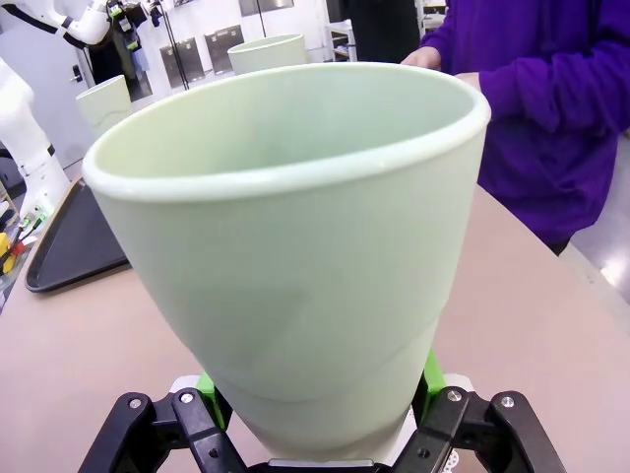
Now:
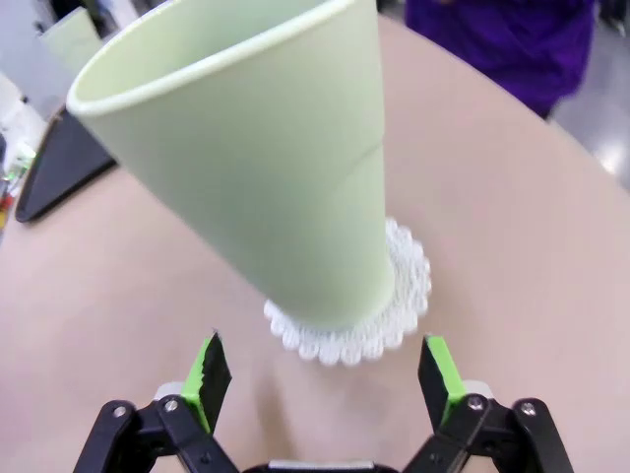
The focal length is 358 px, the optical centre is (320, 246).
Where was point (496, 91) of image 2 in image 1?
[531, 241]
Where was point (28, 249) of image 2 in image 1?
[34, 322]
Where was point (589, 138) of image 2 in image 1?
[597, 252]
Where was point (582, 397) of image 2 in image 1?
out of view
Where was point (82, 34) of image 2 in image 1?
[118, 107]
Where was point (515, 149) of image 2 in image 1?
[547, 308]
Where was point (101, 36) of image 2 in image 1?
[133, 101]
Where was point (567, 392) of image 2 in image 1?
out of view
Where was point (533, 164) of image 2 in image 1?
[562, 325]
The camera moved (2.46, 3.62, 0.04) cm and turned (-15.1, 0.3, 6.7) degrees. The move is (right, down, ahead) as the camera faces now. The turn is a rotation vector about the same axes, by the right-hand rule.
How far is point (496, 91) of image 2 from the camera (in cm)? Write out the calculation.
Same point in image 1: (531, 241)
Lens distortion: too large to triangulate
Estimated depth ~ 26.1 cm
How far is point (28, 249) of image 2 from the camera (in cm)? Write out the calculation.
Same point in image 1: (34, 322)
Lens distortion: too large to triangulate
Estimated depth ~ 31.2 cm
